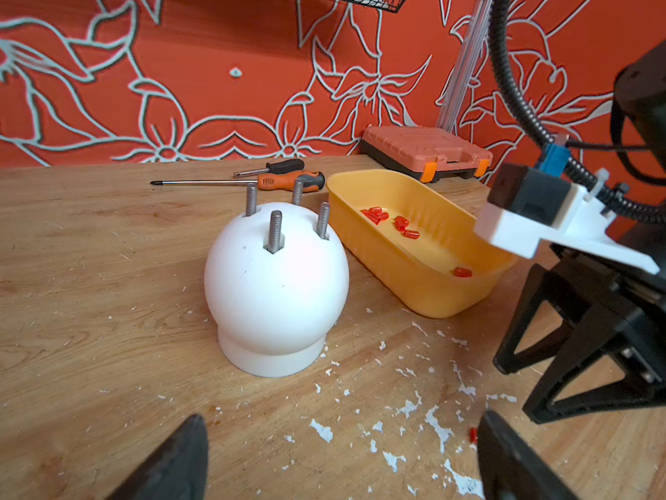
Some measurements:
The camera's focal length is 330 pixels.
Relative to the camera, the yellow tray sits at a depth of 35 cm.
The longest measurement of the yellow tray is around 25 cm.
